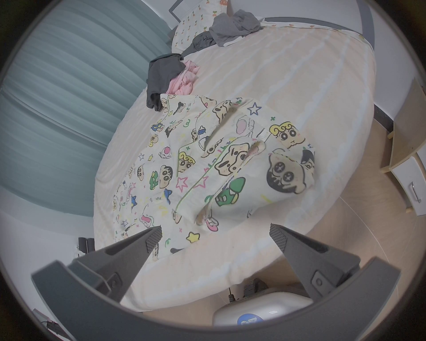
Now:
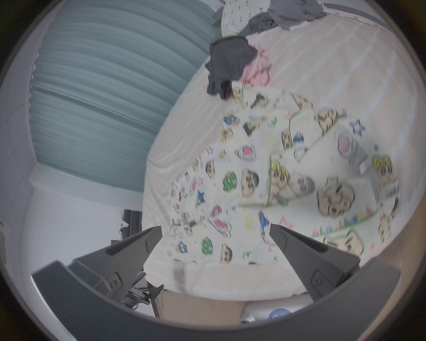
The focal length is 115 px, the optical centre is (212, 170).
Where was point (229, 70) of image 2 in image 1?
[159, 84]
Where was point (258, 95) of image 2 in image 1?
[179, 103]
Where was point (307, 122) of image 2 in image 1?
[207, 115]
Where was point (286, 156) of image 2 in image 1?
[193, 147]
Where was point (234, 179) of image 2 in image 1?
[157, 177]
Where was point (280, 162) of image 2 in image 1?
[187, 152]
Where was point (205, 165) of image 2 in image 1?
[137, 170]
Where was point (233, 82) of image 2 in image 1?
[161, 94]
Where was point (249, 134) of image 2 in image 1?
[168, 136]
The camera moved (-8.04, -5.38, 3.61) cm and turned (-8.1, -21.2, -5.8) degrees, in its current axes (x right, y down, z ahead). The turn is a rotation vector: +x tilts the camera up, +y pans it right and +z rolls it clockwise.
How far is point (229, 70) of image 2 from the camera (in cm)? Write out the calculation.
Same point in image 1: (159, 84)
Lens distortion: too large to triangulate
Depth ≈ 27.7 cm
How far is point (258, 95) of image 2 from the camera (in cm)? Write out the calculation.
Same point in image 1: (179, 103)
Lens distortion: too large to triangulate
Depth ≈ 24.4 cm
